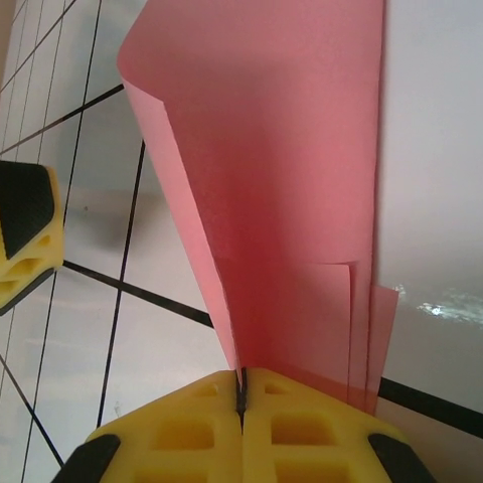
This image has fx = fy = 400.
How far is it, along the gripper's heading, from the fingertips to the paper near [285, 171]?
3.3 centimetres
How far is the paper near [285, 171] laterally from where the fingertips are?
right by 1.1 centimetres
